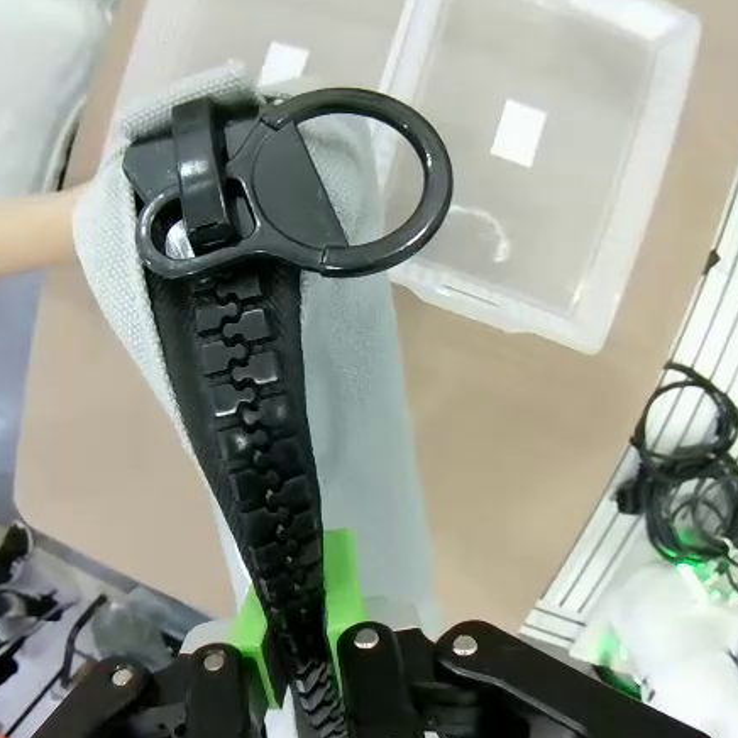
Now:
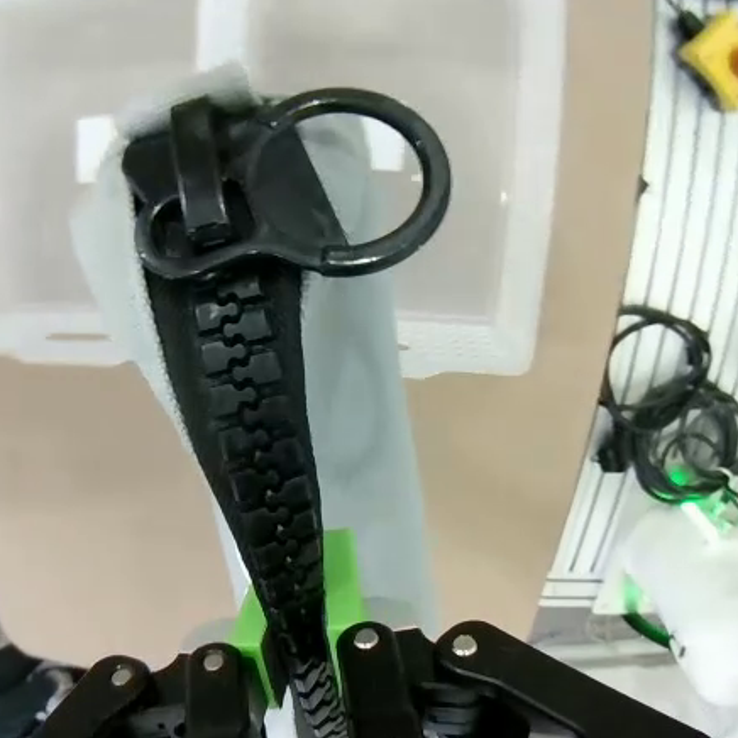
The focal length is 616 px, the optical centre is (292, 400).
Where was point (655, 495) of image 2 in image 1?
[659, 548]
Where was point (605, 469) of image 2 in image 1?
[620, 509]
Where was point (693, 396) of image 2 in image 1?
[713, 464]
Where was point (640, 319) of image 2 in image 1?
[685, 378]
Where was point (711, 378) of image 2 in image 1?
[733, 454]
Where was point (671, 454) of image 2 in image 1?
[681, 514]
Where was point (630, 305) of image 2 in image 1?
[678, 363]
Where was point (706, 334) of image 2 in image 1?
out of view
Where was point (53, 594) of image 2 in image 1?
[77, 468]
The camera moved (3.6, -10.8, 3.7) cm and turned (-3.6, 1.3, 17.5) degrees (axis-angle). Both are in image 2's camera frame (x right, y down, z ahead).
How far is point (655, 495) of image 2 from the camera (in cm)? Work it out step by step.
Match in image 1: (659, 548)
Lens distortion: too large to triangulate
Depth by eye ≈ 60.9 cm
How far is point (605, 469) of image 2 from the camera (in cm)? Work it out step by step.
Match in image 1: (620, 509)
Lens distortion: too large to triangulate
Depth by eye ≈ 61.5 cm
